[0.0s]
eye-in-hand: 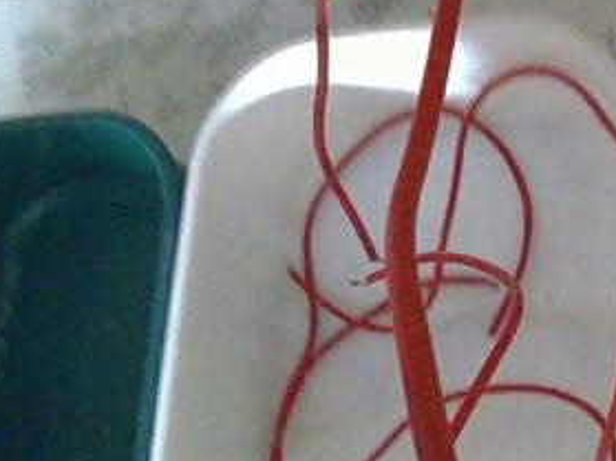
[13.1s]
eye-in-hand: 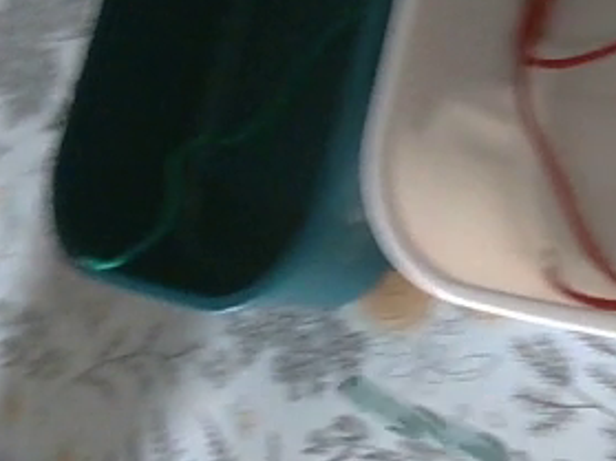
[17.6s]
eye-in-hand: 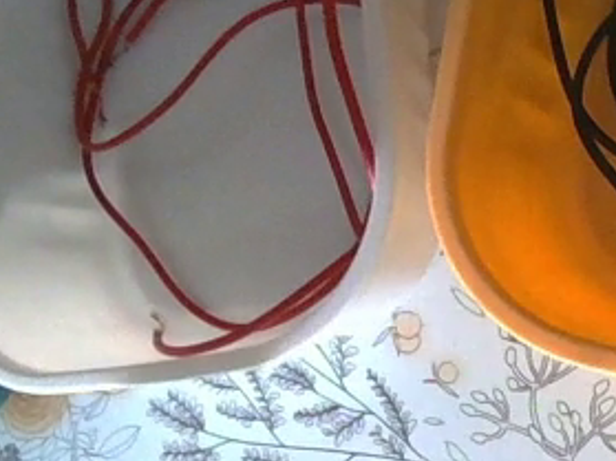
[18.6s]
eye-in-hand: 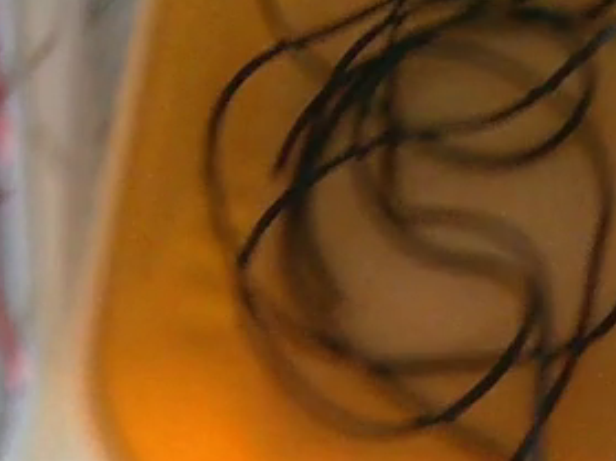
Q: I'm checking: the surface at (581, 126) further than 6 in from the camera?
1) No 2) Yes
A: 2
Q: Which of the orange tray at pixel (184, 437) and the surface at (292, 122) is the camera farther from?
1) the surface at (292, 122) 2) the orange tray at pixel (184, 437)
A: 1
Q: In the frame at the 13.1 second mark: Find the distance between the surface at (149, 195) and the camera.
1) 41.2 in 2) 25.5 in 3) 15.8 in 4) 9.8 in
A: 3
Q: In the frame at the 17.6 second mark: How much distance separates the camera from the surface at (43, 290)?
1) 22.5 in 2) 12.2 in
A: 2
